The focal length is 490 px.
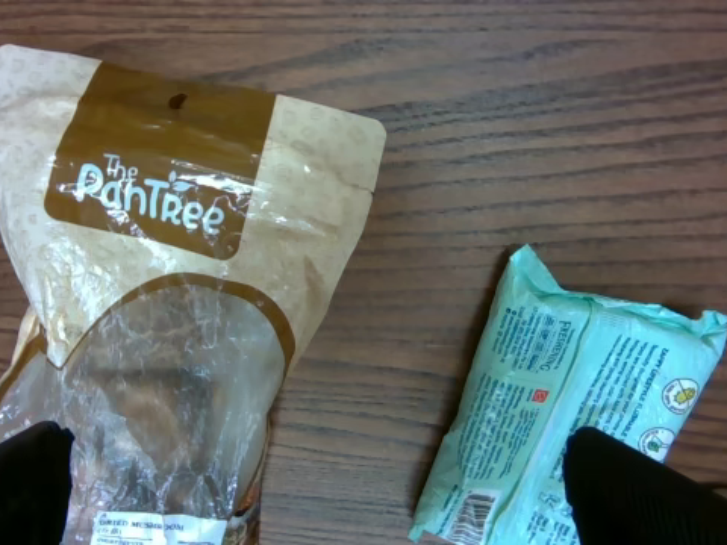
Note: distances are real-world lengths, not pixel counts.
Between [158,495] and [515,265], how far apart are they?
160mm

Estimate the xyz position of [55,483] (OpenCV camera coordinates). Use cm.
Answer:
(-5.7, 3.9, 8.6)

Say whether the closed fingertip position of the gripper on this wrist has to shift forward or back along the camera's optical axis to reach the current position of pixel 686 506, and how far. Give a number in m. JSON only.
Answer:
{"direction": "back", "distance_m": 0.026}

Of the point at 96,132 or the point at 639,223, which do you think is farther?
the point at 639,223

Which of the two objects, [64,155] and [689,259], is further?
[689,259]

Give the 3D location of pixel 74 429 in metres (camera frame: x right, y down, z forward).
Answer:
(-0.107, 0.058, 0.174)

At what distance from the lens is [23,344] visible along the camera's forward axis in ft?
0.617

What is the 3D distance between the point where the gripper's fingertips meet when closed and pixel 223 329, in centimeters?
9.9

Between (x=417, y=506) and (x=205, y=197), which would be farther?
(x=417, y=506)

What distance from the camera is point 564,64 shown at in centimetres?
18.6

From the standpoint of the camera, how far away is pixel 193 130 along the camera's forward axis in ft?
0.571

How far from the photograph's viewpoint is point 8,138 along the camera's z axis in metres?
0.168

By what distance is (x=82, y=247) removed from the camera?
16.6cm

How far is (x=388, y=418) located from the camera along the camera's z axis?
21.0cm

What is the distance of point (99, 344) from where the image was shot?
17.1cm

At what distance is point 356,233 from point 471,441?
89 millimetres

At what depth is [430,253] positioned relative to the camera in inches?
7.81

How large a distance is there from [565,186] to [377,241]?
0.245 ft

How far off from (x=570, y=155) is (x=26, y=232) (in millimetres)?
200

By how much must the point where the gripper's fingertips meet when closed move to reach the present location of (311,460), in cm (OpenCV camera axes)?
(-1.7, 4.8, 12.0)

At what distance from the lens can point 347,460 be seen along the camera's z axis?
21.4 centimetres

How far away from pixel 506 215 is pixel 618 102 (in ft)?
0.188

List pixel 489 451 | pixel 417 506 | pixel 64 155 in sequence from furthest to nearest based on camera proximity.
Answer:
pixel 417 506 > pixel 489 451 > pixel 64 155

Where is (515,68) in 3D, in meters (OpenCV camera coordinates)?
(0.057, -0.076, 0.187)

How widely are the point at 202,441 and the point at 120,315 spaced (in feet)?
0.187

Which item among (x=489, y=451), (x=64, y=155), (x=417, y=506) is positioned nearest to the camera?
(x=64, y=155)

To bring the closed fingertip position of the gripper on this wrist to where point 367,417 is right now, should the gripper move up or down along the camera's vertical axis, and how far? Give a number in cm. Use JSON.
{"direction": "down", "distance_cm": 2.7}
